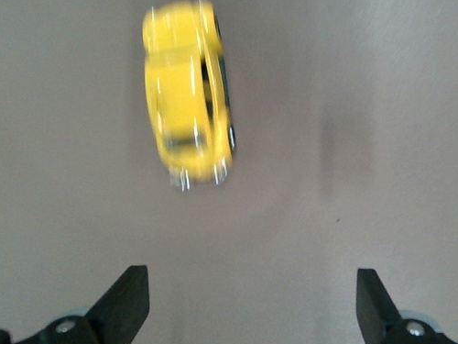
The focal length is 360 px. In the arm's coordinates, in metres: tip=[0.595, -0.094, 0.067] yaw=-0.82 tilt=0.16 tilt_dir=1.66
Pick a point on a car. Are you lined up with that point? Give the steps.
Car: at (189, 106)
Where the gripper would land: (275, 234)
Error right in the image ≈ -0.038 m
Error up in the image ≈ 0.081 m
Image right, in the arm's axes = (cos(yaw), sin(yaw)) = (cos(-0.82), sin(-0.82)) = (0.682, -0.731)
Image up, in the arm's axes = (-sin(yaw), cos(yaw)) = (0.731, 0.682)
Move = error right * image right + error up * image up = -0.038 * (0.682, -0.731) + 0.081 * (0.731, 0.682) = (0.033, 0.083) m
Goal = tip + move = (0.595, -0.094) + (0.033, 0.083) = (0.628, -0.011) m
Distance to move = sqrt(0.033^2 + 0.083^2) = 0.089 m
Lined up (within 0.02 m)? 0.089 >= 0.02, so no
